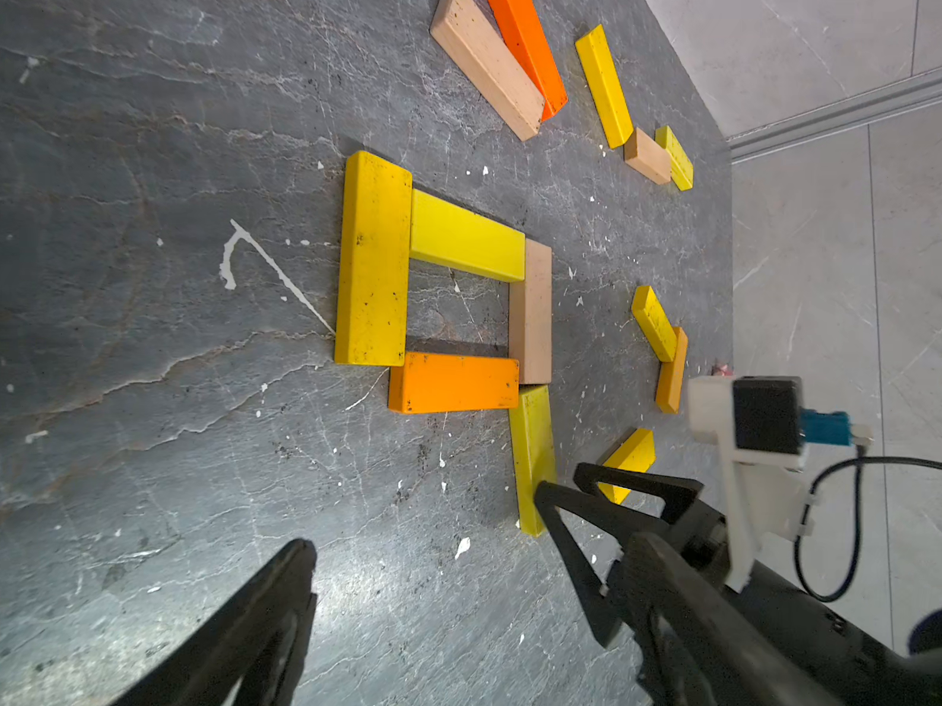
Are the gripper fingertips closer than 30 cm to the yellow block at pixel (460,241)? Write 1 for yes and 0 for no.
1
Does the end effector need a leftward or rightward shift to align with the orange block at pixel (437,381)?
left
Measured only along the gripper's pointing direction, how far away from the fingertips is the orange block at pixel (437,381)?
~0.110 m
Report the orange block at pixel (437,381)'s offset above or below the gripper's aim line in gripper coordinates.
0.021 m down
